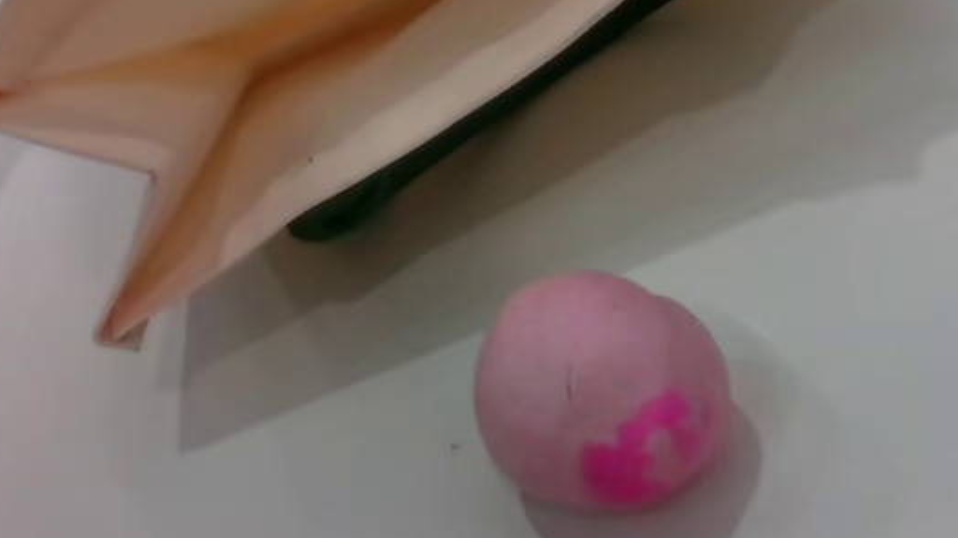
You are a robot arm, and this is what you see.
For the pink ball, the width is 0.06 m.
